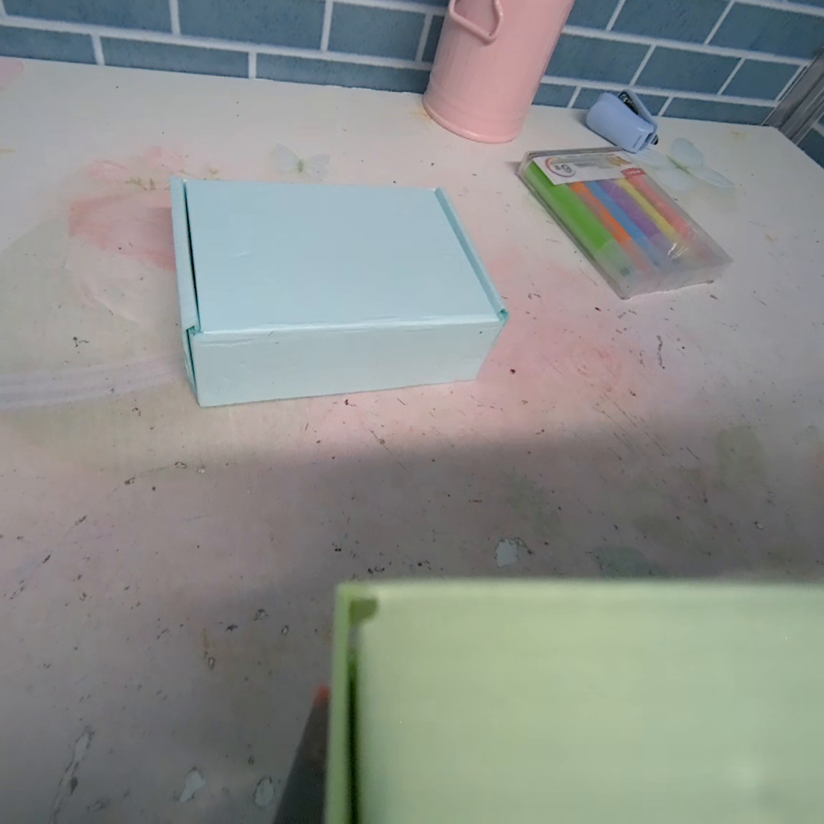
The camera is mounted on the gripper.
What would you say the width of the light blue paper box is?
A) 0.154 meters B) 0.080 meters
A
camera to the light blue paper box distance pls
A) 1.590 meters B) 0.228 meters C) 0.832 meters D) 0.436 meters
B
